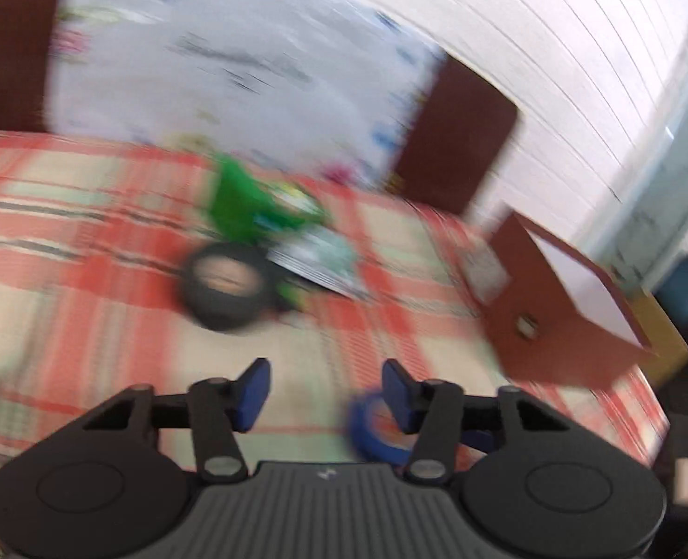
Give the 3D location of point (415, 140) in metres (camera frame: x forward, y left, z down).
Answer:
(0.479, -0.107, -0.204)

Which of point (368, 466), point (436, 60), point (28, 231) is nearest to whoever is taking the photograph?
point (368, 466)

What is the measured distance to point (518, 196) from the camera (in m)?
0.651

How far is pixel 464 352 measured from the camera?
0.321 metres

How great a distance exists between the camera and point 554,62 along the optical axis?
1.463ft

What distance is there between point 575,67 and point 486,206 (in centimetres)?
35.5

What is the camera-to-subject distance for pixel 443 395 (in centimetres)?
9.3

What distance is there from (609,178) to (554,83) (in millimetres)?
397

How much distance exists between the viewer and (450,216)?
1.861 ft

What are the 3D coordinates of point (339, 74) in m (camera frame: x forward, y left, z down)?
(0.382, 0.003, -0.256)

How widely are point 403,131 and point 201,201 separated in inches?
11.95

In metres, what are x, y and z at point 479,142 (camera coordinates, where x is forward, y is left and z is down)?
(0.510, -0.225, -0.225)

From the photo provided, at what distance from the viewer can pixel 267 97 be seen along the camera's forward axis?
0.376 metres

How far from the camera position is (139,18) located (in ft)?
0.829

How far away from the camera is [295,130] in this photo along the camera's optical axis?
418mm

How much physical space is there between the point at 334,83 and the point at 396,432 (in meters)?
0.392

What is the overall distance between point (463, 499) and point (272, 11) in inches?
17.28

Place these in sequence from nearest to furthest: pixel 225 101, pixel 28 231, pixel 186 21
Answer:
1. pixel 28 231
2. pixel 186 21
3. pixel 225 101

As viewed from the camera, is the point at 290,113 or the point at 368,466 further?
the point at 290,113

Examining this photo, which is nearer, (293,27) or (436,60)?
(293,27)

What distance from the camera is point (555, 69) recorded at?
45.6 cm

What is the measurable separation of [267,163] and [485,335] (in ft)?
1.136

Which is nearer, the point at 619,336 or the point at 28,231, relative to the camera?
the point at 28,231
